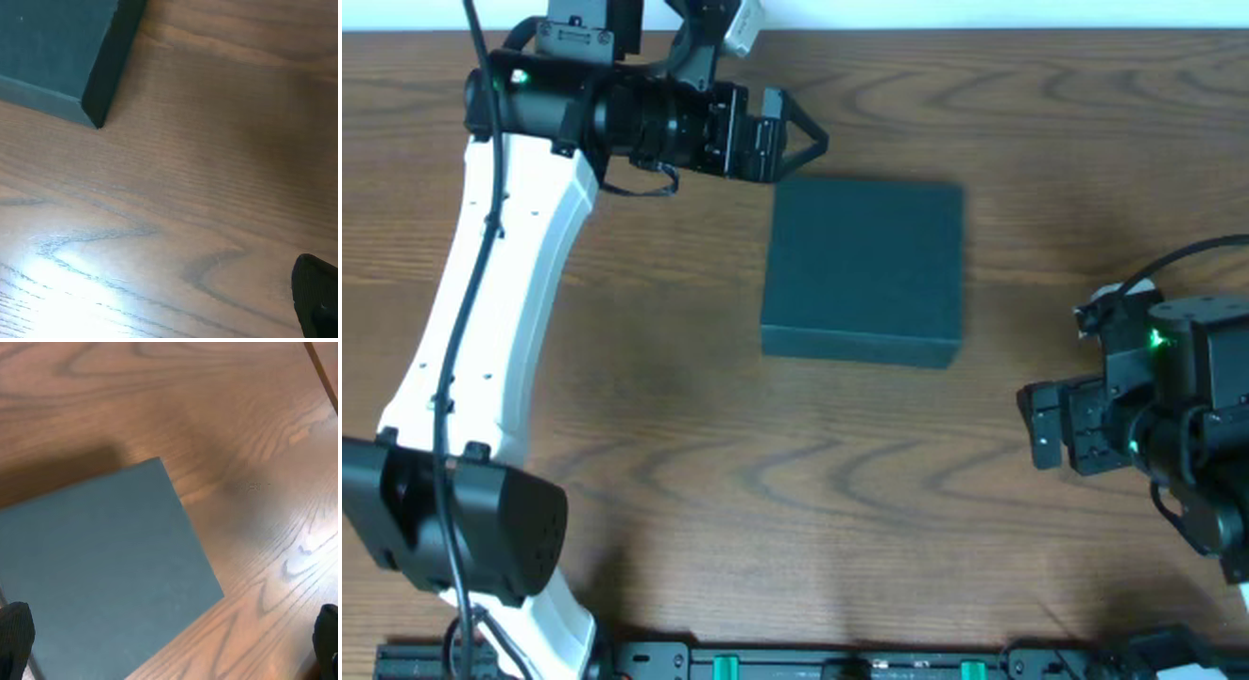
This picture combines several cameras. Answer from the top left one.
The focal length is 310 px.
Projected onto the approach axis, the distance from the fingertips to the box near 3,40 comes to 17.5 centimeters.
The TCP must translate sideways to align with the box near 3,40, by 10.5 centimeters to the left.
